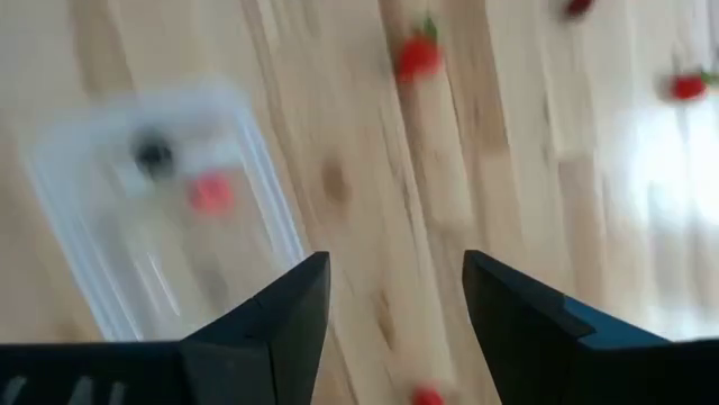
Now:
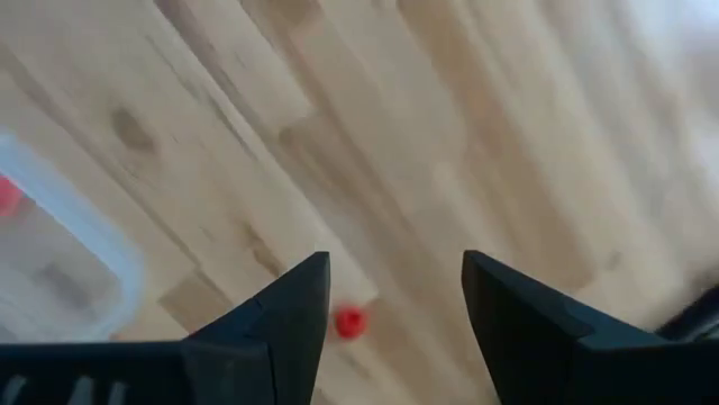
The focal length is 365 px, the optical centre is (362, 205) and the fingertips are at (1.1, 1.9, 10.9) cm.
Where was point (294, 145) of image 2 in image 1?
[447, 241]
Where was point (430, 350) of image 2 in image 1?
out of view
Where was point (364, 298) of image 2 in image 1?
[445, 386]
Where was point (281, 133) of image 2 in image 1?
[443, 230]
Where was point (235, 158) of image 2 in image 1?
[400, 234]
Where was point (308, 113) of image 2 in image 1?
[467, 220]
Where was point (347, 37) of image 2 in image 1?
[517, 176]
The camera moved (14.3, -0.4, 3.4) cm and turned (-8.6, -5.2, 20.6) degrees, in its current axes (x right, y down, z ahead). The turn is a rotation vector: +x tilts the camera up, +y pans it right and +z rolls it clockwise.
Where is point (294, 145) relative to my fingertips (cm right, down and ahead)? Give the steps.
In image 1: (447, 241)
Lens distortion: small
Corrected for the turn = (447, 241) rotated by (8.6, 5.2, -20.6) degrees = (480, 148)
Shift in x = 480 - 294 = 186 px
Pixels from centre = 480 - 362 = 118 px
Depth = (focal length * move right - pixels from centre * move ahead) / shift = (365 * 14.3 - 118 * 3.4) / 186 = (5219.5 - 401.2) / 186 = 4818.3 / 186 = 25.9 cm
Right of the camera = (x - centre x) * depth / focal length = (294 - 362) * 25.9 / 365 = -4.8 cm
Down from the camera = (y - centre y) * depth / focal length = (145 - 205) * 25.9 / 365 = -4.3 cm
From the fingertips = (right, down, depth) - fingertips = (-4.8, -4.3, 25.9) - (1.1, 1.9, 10.9) = (-5.9, -6.2, 15.0) cm
Would the fingertips close on that exact spot? no
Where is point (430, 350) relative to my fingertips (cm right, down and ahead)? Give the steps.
In image 1: out of view, so can't triangulate
Depth by eye ≈ 32.3 cm
Right of the camera = (x - centre x) * depth / focal length = (430 - 362) * 32.3 / 365 = 6.0 cm
Down from the camera = (y - centre y) * depth / focal length = (350 - 205) * 32.3 / 365 = 12.8 cm
From the fingertips = (right, down, depth) - fingertips = (6.0, 12.8, 32.3) - (1.1, 1.9, 10.9) = (4.9, 10.9, 21.4) cm
Would the fingertips close on that exact spot? no
